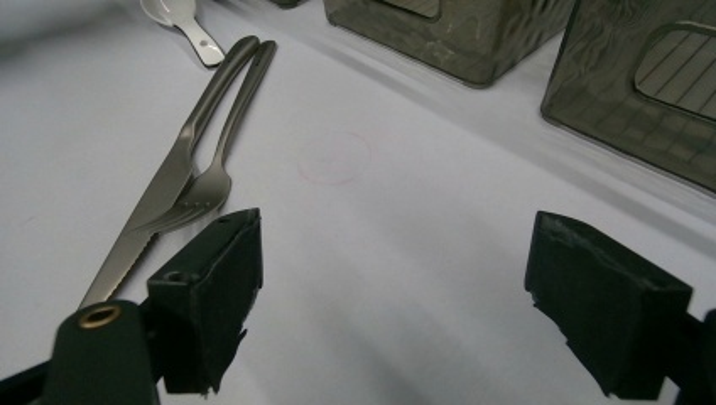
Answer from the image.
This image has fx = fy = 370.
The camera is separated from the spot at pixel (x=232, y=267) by 2.9 in.
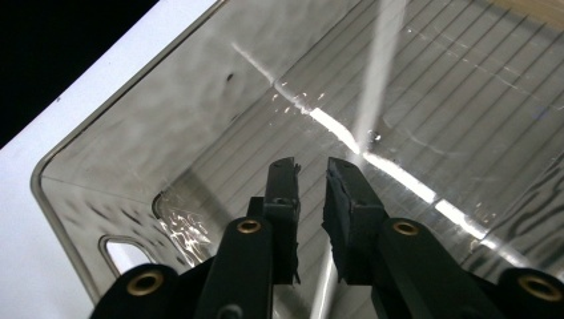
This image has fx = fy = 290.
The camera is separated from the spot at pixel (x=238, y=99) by 7.2 in.
